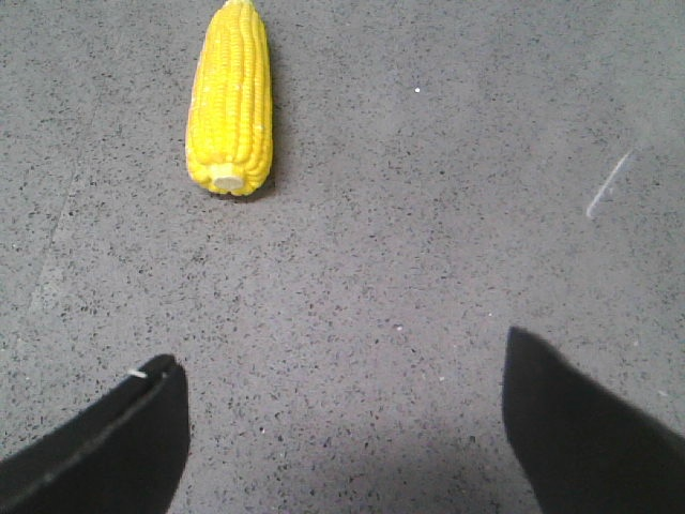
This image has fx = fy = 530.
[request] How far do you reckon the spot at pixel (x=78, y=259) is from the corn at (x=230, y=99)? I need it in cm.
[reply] 13 cm
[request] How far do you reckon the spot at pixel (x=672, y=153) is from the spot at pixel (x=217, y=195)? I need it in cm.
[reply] 32 cm
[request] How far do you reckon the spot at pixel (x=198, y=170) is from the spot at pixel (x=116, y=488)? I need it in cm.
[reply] 24 cm
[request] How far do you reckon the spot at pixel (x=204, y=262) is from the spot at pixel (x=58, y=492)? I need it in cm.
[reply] 24 cm
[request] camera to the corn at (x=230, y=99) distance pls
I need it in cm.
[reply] 32 cm
